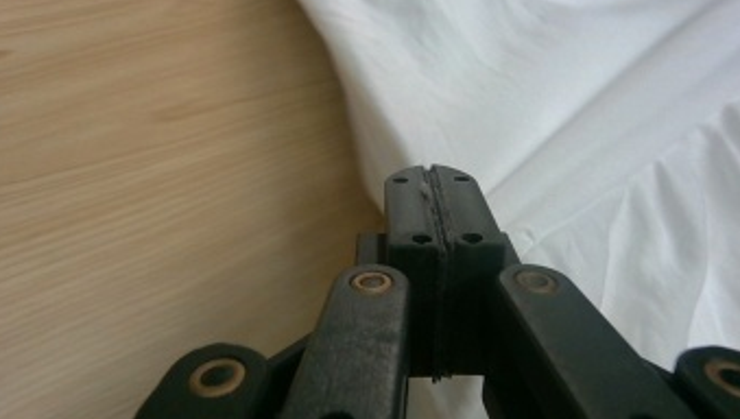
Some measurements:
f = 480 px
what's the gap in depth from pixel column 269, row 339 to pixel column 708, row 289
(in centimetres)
About 4.7 cm.
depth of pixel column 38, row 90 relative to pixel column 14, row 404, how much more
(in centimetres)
About 5.0 cm.
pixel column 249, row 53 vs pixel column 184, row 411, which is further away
Pixel column 249, row 53.
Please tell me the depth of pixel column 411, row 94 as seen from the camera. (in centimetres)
About 20.4 cm.
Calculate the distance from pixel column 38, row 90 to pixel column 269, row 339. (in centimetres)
About 12.8 cm.
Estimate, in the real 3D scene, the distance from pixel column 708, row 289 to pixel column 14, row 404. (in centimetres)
About 24.5 cm.
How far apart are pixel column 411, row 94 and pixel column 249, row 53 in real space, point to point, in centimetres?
About 7.4 cm.
